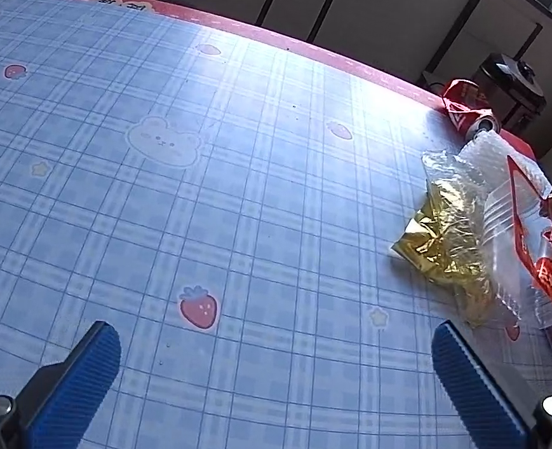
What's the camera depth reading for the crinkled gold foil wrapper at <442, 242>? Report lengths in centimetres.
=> 32.5cm
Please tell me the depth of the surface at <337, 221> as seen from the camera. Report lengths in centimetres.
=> 33.3cm
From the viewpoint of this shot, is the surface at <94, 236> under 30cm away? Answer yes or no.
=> Yes
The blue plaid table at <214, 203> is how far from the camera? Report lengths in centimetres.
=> 30.3cm
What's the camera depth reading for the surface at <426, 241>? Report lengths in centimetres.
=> 32.9cm
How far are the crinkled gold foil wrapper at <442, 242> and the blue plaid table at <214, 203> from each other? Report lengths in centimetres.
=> 19.9cm
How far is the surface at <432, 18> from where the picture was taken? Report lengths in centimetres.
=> 120.4cm
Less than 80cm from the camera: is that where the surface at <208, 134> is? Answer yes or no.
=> Yes
